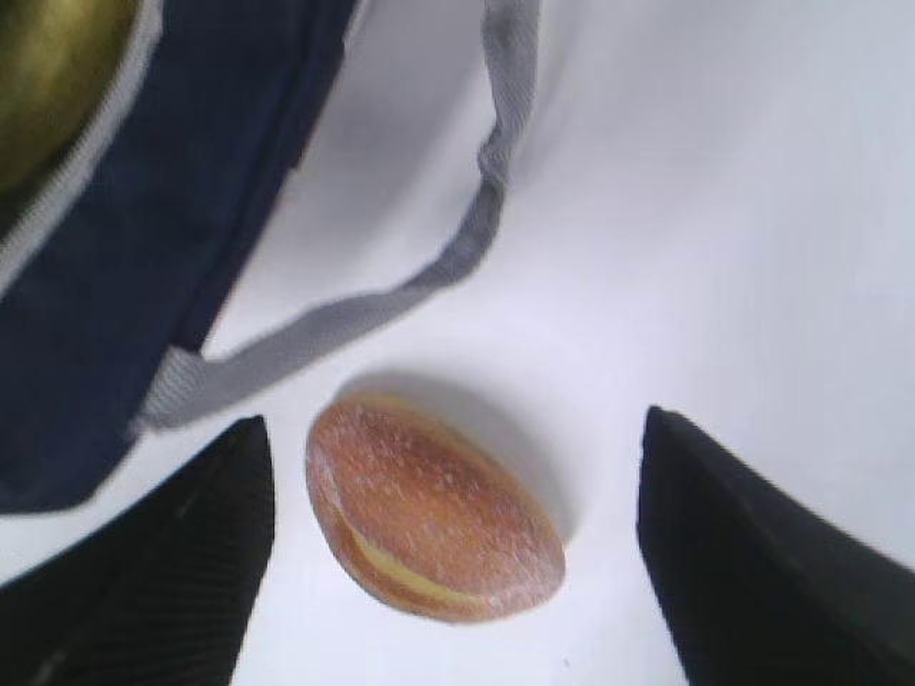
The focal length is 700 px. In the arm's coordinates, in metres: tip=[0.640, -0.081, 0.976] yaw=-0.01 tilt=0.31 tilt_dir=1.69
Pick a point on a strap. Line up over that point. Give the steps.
Strap: pixel (195, 386)
Spot straight below the gripper: (463, 325)
Gap right in the image: about -0.051 m
Gap up in the image: about 0.009 m, after correcting for the viewing angle (in raw pixels, the point is below the landing spot)
Image right, in the arm's axes = (cos(yaw), sin(yaw)) = (cos(-0.01), sin(-0.01)) = (1.000, -0.010)
Image up, in the arm's axes = (-sin(yaw), cos(yaw)) = (0.010, 1.000)
Move = gap right * image right + gap up * image up = -0.051 * (1.000, -0.010) + 0.009 * (0.010, 1.000) = (-0.051, 0.010) m
Goal = tip + move = (0.640, -0.081) + (-0.051, 0.010) = (0.589, -0.071) m
Length of the move = sqrt((-0.051)^2 + 0.010^2) = 0.052 m
Already lined up (within 0.02 m)? 0.052 >= 0.02, so no
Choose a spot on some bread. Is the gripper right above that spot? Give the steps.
Bread: pixel (426, 522)
Spot straight below the gripper: (463, 325)
Gap right in the image: about -0.012 m
Gap up in the image: about -0.062 m
Image right, in the arm's axes = (cos(yaw), sin(yaw)) = (cos(-0.01), sin(-0.01)) = (1.000, -0.010)
Image up, in the arm's axes = (-sin(yaw), cos(yaw)) = (0.010, 1.000)
Move = gap right * image right + gap up * image up = -0.012 * (1.000, -0.010) + (-0.062) * (0.010, 1.000) = (-0.013, -0.062) m
Goal = tip + move = (0.640, -0.081) + (-0.013, -0.062) = (0.627, -0.143) m
Length of the move = sqrt((-0.013)^2 + (-0.062)^2) = 0.063 m
Lined up (within 0.02 m)? 0.063 >= 0.02, so no
